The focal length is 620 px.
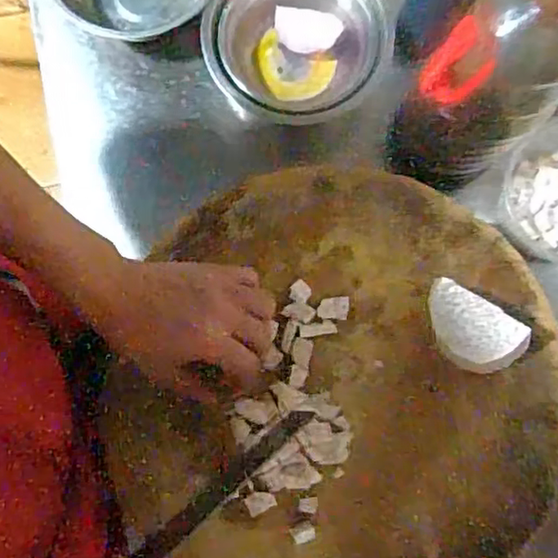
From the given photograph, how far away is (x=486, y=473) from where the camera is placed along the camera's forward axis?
538 mm

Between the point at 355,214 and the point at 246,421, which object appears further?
the point at 355,214

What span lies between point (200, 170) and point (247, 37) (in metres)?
0.161

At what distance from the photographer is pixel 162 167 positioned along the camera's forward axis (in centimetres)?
65.9

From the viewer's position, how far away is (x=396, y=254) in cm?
56.2

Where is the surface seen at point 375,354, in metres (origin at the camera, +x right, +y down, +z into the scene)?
(0.084, 0.066, 0.553)

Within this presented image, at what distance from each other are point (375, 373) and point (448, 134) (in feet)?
0.717

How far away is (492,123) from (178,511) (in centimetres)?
39.9

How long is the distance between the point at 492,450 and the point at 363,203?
237mm

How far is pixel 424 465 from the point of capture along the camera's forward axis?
544 mm

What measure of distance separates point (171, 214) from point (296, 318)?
7.83 inches

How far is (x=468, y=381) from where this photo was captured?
21.53 inches

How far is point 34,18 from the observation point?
2.208 ft

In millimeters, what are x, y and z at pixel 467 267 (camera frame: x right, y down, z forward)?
(164, -10, 555)

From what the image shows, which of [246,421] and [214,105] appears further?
[214,105]

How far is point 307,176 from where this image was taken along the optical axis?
56.3 centimetres

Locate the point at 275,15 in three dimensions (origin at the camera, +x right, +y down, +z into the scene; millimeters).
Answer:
(-4, -281, 658)

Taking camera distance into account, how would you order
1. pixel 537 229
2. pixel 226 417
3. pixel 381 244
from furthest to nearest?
pixel 537 229
pixel 381 244
pixel 226 417

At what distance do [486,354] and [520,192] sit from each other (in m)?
0.213

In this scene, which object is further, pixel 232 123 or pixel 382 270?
pixel 232 123

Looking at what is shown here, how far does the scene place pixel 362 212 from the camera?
56.6 centimetres

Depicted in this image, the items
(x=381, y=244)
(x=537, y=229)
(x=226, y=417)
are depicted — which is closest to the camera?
(x=226, y=417)

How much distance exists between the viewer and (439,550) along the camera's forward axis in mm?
525
